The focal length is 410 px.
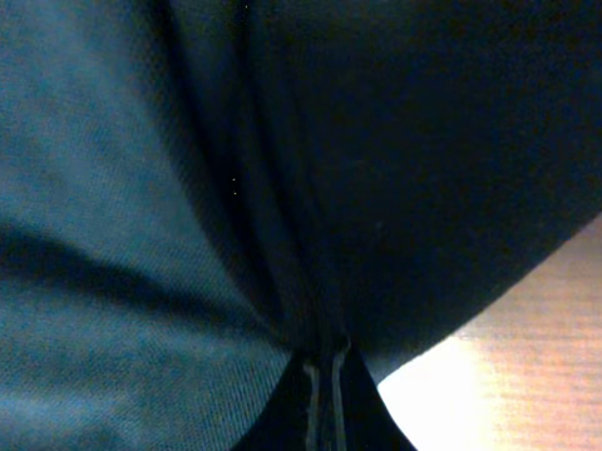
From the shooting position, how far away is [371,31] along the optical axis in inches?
3.19

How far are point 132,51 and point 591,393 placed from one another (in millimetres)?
138

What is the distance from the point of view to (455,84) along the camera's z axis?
0.269 ft

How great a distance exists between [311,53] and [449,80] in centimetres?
2.9

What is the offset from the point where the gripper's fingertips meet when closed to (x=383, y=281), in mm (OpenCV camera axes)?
(15, -21, 5)

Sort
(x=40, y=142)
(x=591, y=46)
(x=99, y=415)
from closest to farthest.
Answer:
(x=591, y=46) → (x=40, y=142) → (x=99, y=415)

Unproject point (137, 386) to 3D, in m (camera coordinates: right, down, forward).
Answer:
(-0.047, 0.047, 0.121)

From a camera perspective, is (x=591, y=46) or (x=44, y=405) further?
(x=44, y=405)

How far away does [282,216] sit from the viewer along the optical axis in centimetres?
9.7

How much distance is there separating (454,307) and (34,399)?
0.412ft

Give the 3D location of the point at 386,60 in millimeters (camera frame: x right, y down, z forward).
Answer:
(18, -34, 83)

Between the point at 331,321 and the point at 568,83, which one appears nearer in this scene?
the point at 568,83

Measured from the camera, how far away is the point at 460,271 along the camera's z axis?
9.5cm

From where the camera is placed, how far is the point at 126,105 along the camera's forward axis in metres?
0.092

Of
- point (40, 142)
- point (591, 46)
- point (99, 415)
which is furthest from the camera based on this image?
point (99, 415)

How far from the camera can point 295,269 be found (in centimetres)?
10.0

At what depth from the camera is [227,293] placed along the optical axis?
0.344ft

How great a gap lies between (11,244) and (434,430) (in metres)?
0.127

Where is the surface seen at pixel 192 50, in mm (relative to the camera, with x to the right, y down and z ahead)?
(-23, -37, 87)

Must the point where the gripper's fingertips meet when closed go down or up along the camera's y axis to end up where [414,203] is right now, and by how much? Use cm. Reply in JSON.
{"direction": "up", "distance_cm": 3.9}

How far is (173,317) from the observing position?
0.364ft

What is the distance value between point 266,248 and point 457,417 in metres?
0.071

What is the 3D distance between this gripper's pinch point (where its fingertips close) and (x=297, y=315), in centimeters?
1.6

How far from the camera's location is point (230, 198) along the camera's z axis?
97mm

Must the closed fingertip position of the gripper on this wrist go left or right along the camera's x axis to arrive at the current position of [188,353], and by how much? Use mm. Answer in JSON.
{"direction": "left", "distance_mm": 37}

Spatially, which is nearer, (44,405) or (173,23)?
(173,23)
